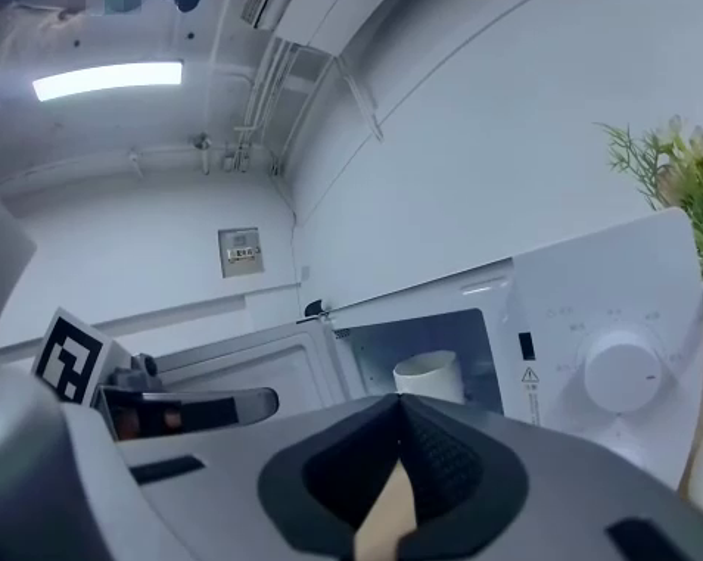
Seen from the camera, the spot at (323, 146) lies at a depth of 2088 mm.
The camera sees the spot at (588, 283) at a depth of 71 mm.
A string stretched from the spot at (323, 146) to the spot at (470, 342) would measure 2292 mm.
Relative to the camera, the spot at (431, 86) is deeper than the spot at (470, 342) by 554 mm.
In the comparison between the spot at (426, 226) and the spot at (352, 103), the closer to the camera is the spot at (426, 226).
The depth of the spot at (593, 268) is 69 mm.
